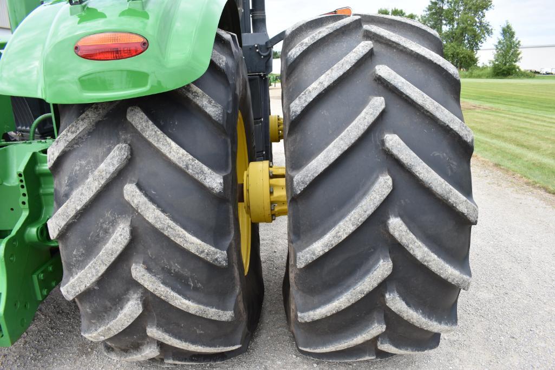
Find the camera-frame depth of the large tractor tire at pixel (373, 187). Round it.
It's 203 centimeters away.

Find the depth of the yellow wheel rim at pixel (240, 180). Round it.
It's 306 centimeters away.

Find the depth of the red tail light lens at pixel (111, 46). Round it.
It's 190 centimeters away.

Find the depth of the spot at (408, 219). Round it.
It's 207 centimeters away.

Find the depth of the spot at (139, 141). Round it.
It's 206 centimeters away.

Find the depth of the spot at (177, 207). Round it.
It's 207 centimeters away.

